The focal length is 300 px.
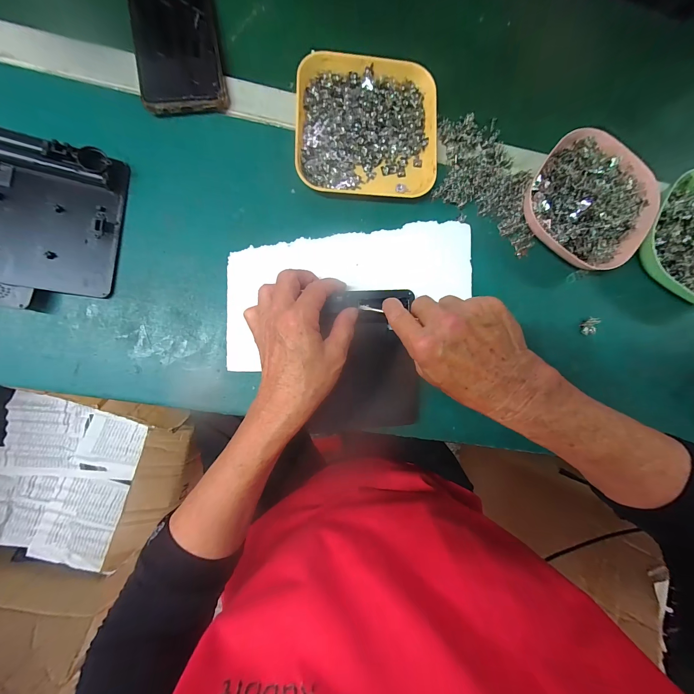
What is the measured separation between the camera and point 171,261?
29.8 centimetres

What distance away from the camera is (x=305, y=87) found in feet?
1.011

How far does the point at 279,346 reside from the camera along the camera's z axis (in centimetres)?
23.3

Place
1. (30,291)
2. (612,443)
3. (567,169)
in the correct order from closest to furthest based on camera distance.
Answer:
(612,443), (30,291), (567,169)

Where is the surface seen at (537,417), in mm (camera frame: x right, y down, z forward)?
(136, 50, 215)

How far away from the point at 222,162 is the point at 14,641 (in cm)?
79.3

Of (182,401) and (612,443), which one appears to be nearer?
(612,443)

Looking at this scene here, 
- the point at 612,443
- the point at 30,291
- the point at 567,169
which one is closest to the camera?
the point at 612,443

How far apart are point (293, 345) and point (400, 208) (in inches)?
7.99

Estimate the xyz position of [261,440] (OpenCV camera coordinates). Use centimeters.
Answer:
(-6.5, 7.1, 22.8)

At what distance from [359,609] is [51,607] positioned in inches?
28.64

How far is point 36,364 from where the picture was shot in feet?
0.914

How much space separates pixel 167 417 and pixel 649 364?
0.621 meters

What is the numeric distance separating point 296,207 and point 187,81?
0.153 meters

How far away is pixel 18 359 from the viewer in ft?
0.911

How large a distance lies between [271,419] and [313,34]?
41.7 centimetres

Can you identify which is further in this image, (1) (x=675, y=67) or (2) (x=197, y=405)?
(1) (x=675, y=67)

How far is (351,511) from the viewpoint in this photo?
29.7 cm

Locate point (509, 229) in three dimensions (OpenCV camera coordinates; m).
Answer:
(0.180, -0.131, 0.334)

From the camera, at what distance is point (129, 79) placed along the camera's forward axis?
303mm

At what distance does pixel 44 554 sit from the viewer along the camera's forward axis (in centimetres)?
62.3

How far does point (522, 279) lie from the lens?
34.0 cm
